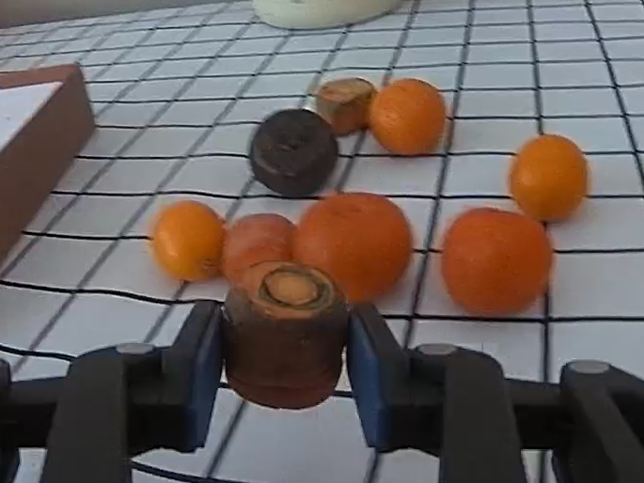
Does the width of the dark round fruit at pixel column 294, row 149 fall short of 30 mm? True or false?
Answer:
False
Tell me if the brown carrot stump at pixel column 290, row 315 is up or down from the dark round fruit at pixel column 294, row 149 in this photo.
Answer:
Down
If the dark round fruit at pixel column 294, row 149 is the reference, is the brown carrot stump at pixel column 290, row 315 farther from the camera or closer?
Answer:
Closer
